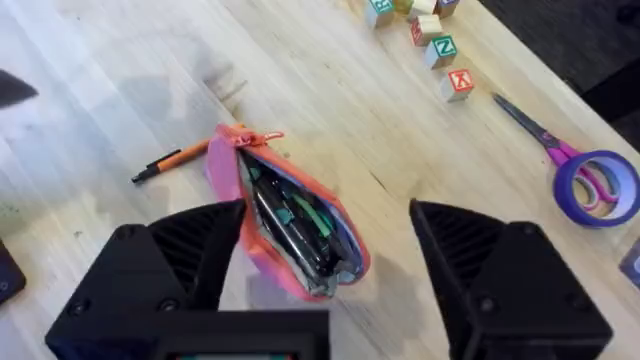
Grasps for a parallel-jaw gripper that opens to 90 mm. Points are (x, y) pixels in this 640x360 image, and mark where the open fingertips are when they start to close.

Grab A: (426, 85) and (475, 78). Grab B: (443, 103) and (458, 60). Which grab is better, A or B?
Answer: A

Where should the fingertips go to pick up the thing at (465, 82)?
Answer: [[428, 90], [476, 87]]

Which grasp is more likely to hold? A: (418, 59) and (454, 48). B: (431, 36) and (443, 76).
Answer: A

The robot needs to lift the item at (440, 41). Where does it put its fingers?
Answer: [[412, 57], [460, 50]]

